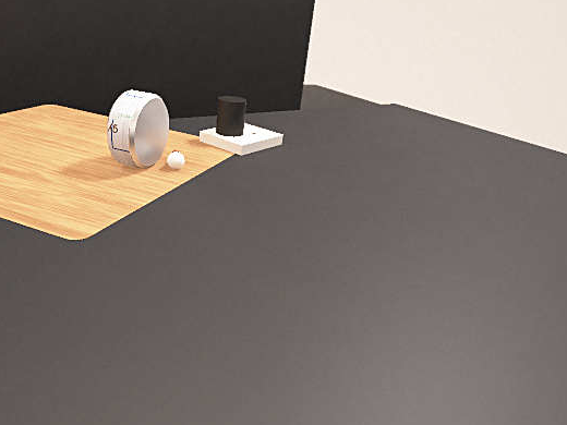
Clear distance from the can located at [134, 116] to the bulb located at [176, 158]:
0.9 cm
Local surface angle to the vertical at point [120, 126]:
17 deg
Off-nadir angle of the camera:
66 deg
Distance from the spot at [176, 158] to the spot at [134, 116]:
7.2 cm
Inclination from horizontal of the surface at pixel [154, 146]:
90 deg
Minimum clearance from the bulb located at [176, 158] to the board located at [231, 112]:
8.5 cm
